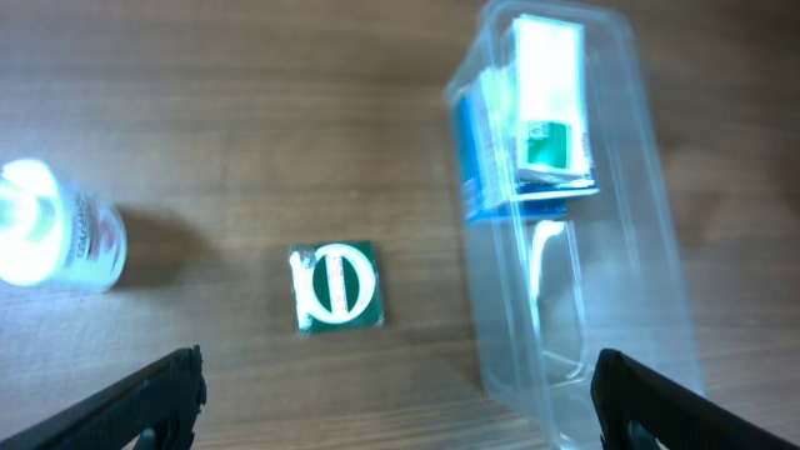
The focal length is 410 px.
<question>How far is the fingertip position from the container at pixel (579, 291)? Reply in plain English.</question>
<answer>The distance separating the container at pixel (579, 291) from the fingertips is 0.331 metres.</answer>
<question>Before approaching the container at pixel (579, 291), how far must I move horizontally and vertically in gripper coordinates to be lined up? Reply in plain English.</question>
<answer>Aligning the claw with the container at pixel (579, 291) in the gripper's own frame takes 0.167 metres right and 0.151 metres down.</answer>
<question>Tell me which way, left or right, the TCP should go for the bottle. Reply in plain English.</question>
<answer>The side of the gripper that the bottle is on is the left.</answer>
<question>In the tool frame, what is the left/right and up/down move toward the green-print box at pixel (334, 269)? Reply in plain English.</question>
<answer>In the tool frame, pointing the fingers straight at the green-print box at pixel (334, 269) calls for a shift of 0.049 metres left and 0.088 metres down.</answer>
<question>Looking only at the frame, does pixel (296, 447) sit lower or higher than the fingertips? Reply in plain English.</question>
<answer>In the frame, pixel (296, 447) appears lower than the fingertips.</answer>
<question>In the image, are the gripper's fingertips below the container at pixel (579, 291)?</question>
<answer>Yes.</answer>
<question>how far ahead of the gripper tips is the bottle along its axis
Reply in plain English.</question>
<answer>Depth-wise, along the approach, the bottle lies in front of the fingers by 0.109 metres.</answer>
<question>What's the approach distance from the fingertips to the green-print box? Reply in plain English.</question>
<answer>The green-print box lies ahead of the gripper tips, along the gripper axis, by 0.184 metres.</answer>
